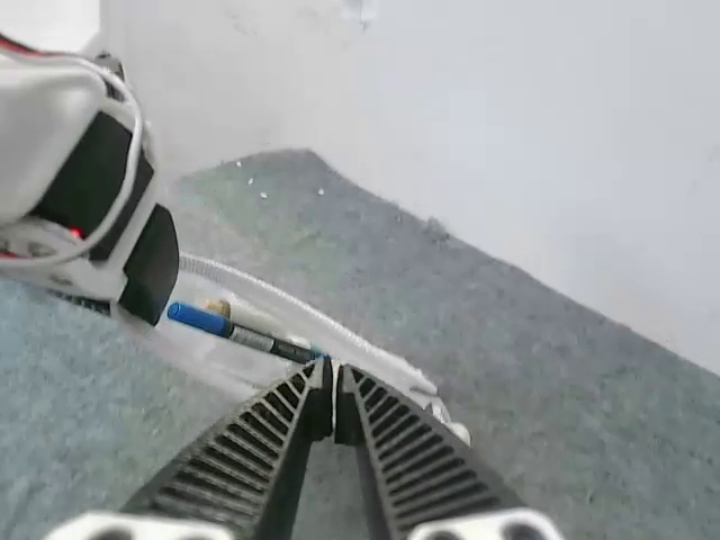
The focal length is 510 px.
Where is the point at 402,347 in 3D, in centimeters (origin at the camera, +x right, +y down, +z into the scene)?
(2.6, 6.2, 41.2)

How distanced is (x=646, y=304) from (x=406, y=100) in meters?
0.32

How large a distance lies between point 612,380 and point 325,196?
36.6 centimetres

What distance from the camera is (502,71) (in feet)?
1.54

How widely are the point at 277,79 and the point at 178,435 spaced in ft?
1.74

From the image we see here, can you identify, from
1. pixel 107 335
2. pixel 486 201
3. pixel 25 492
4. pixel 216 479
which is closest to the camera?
pixel 216 479

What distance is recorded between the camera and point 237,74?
77.3 centimetres

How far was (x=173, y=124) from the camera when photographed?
3.280 ft

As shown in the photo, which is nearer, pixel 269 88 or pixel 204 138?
pixel 269 88

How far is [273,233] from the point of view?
0.54 meters

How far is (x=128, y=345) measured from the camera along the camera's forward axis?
0.40 metres

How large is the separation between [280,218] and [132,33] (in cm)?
66.6

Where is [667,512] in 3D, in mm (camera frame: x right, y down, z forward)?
(185, 150, 315)

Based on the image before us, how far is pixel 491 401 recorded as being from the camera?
37.0 centimetres

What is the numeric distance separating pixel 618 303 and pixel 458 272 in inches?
5.83

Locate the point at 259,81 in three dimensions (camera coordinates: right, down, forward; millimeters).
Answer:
(-162, -275, 742)

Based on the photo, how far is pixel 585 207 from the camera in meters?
0.46

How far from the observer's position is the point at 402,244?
54.1 centimetres

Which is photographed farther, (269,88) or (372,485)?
(269,88)

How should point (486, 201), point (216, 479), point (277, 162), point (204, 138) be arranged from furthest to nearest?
point (204, 138) → point (277, 162) → point (486, 201) → point (216, 479)

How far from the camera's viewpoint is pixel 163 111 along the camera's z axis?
1.01m

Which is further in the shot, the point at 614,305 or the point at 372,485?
the point at 614,305

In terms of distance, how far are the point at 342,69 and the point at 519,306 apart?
0.35 metres
